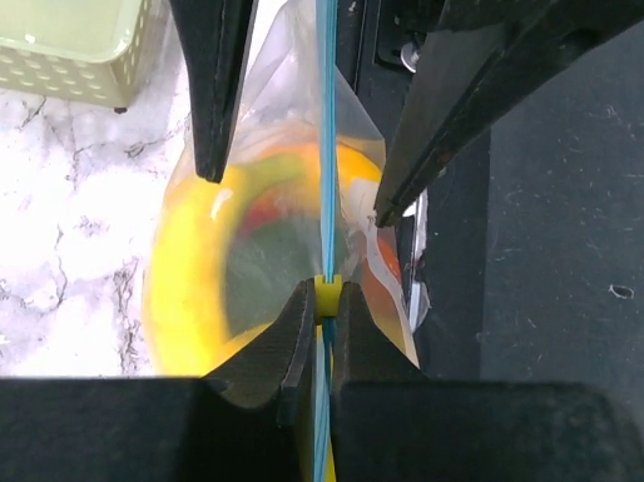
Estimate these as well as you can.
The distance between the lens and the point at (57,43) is 35.7 cm.
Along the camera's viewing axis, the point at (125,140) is 35.6 cm out.
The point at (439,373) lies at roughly 37.1 cm from the camera.
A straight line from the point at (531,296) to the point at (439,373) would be 10.5 cm long.
